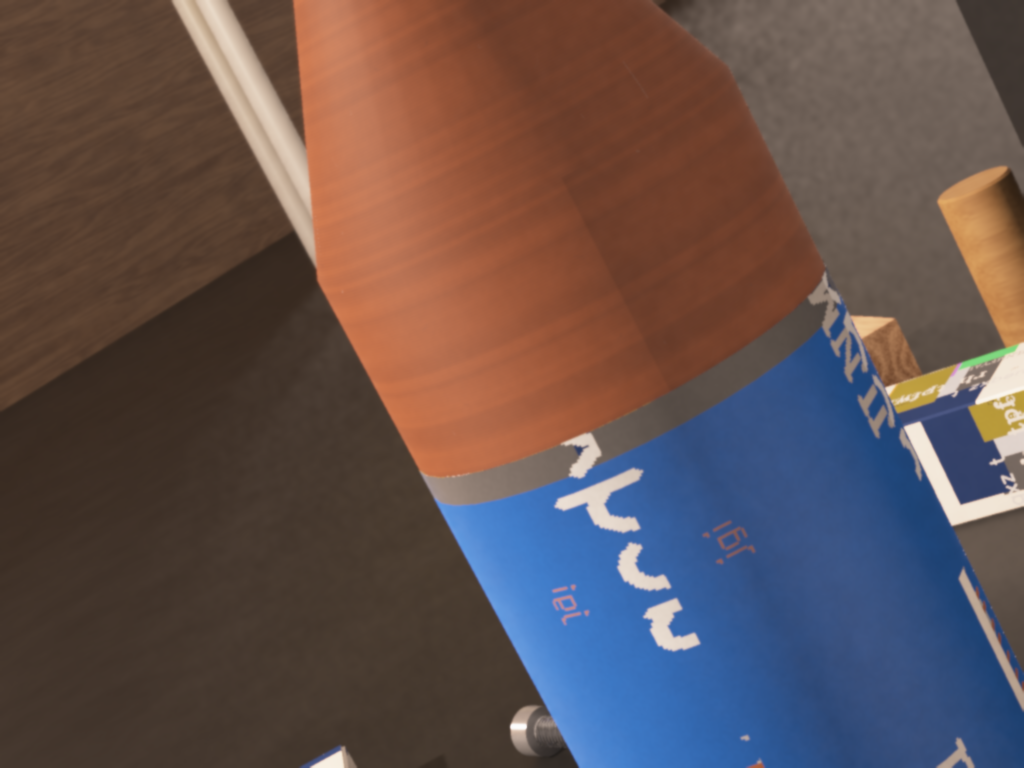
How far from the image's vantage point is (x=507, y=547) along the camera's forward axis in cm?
30.7

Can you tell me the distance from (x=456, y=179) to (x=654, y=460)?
51mm

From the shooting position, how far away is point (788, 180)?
139.0 centimetres

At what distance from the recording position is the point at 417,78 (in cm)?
29.0

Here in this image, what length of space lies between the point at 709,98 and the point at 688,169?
14 mm

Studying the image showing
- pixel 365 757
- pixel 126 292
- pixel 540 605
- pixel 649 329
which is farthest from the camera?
pixel 126 292

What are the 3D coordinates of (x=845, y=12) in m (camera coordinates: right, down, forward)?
(0.399, -0.445, 2.325)

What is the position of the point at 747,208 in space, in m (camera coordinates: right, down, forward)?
(0.036, -0.027, 0.298)

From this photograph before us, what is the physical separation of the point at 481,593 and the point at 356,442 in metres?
0.47

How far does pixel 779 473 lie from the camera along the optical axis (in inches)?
11.64

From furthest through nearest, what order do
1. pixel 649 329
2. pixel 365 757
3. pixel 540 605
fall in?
1. pixel 365 757
2. pixel 540 605
3. pixel 649 329

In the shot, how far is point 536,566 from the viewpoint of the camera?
305mm

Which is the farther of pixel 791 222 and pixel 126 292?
pixel 126 292

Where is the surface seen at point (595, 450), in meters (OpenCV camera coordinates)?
(0.013, 0.010, 0.292)

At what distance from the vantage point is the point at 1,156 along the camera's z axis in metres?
3.10

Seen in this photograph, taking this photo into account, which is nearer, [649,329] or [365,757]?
[649,329]

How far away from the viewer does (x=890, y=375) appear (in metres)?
0.75

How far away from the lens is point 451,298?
0.29m

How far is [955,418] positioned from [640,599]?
32.4cm

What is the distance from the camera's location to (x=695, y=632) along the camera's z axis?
0.30 meters
